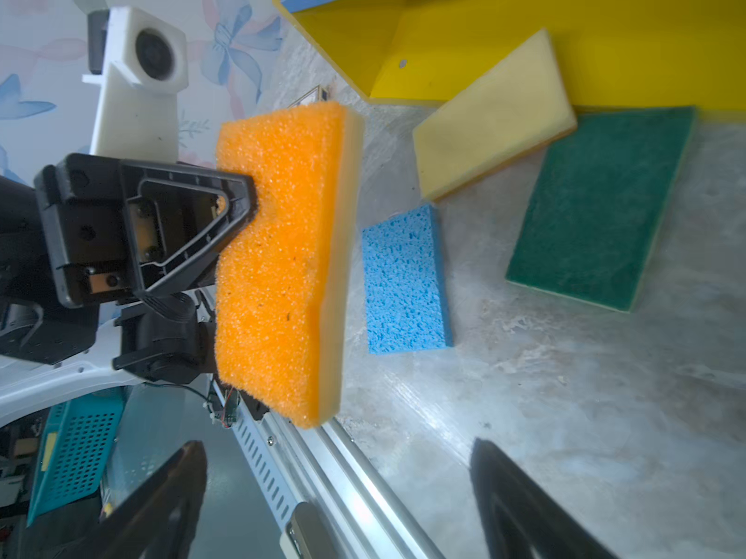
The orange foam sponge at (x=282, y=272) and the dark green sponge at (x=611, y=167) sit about 21.5 centimeters from each other.
